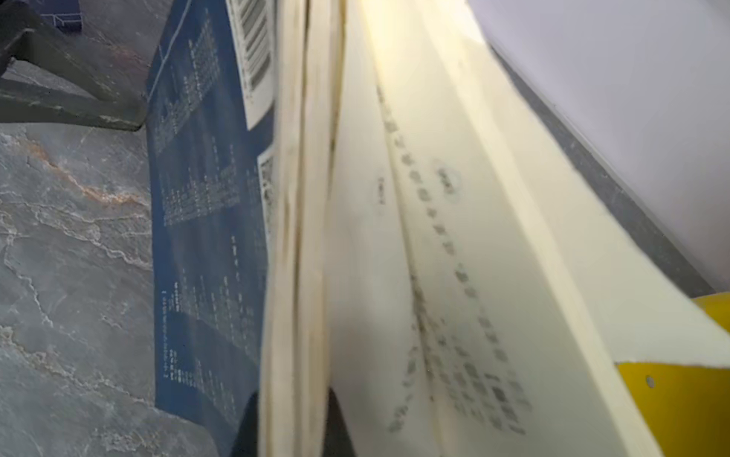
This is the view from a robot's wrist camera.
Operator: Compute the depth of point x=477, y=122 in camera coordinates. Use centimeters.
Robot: about 7.5 cm
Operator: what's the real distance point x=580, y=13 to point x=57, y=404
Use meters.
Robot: about 0.580 m
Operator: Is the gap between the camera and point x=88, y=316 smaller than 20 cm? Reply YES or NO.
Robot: NO
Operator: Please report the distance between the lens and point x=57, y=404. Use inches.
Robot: about 11.0 in
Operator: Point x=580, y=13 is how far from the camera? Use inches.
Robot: about 21.8 in
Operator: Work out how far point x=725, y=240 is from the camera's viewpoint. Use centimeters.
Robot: about 63.9 cm
